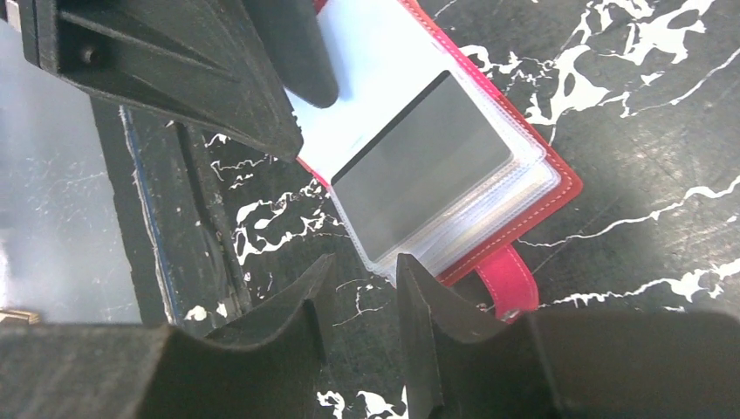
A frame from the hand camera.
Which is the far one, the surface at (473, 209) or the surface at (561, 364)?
the surface at (473, 209)
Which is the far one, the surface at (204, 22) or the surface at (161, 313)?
the surface at (161, 313)
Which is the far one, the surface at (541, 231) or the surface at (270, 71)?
the surface at (541, 231)
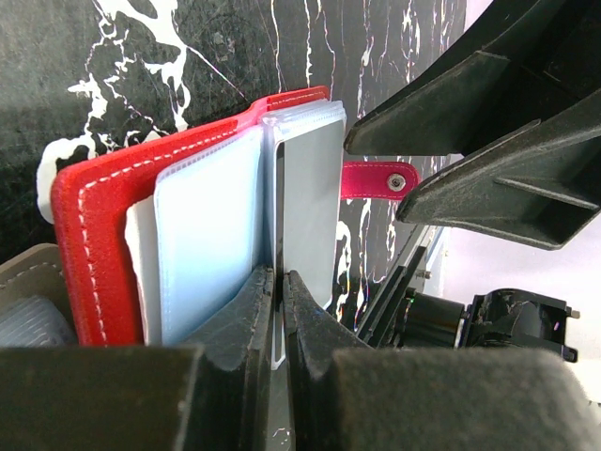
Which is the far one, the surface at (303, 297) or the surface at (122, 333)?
the surface at (303, 297)
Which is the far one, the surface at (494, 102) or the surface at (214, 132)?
the surface at (494, 102)
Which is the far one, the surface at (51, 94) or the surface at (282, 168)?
the surface at (282, 168)
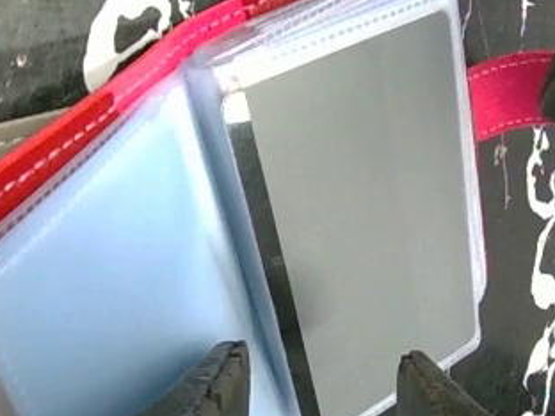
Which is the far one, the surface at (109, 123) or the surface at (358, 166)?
the surface at (358, 166)
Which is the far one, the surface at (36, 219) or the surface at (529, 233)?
the surface at (529, 233)
